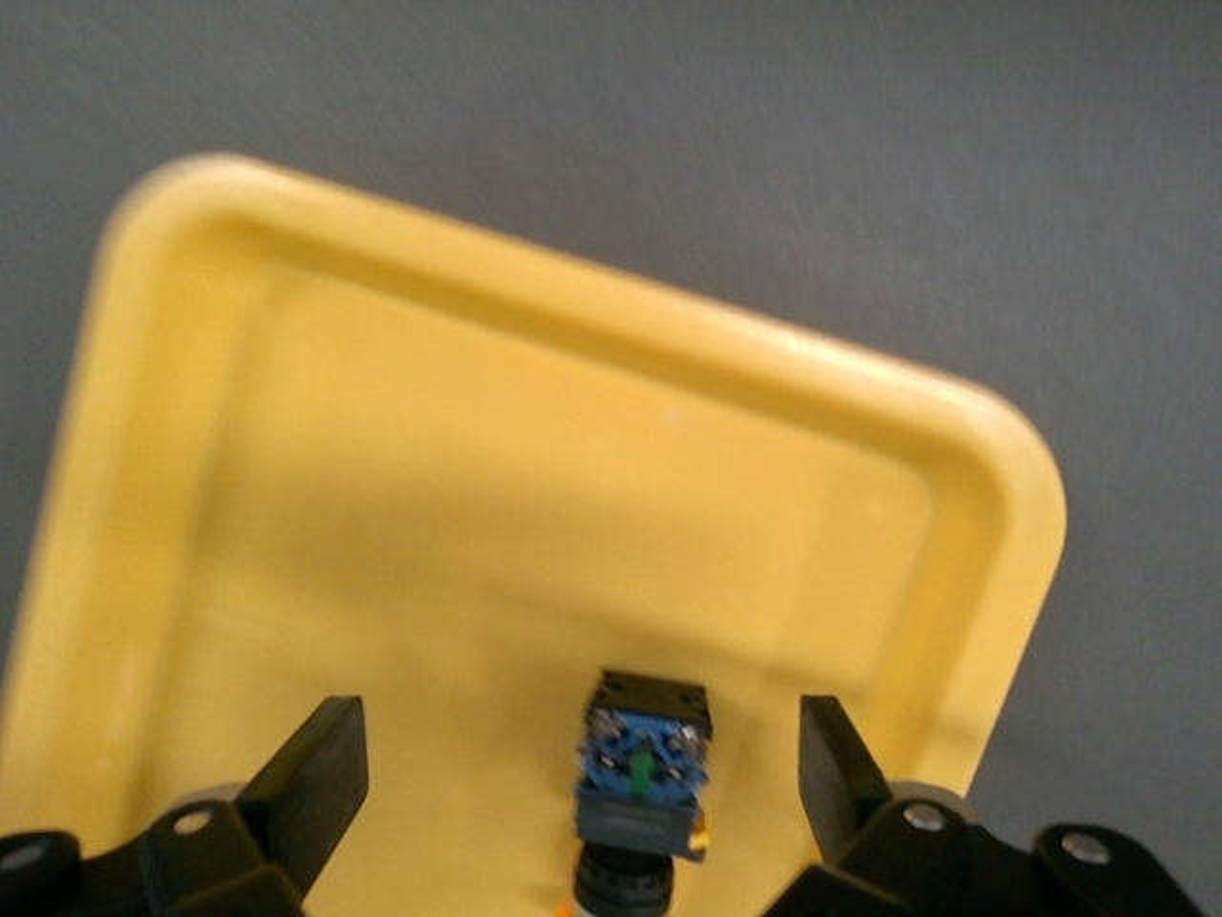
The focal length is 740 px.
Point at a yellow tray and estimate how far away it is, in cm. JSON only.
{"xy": [392, 453], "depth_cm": 22.6}
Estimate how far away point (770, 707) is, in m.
0.222
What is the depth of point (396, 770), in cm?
23.6
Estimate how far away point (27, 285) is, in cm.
23.6
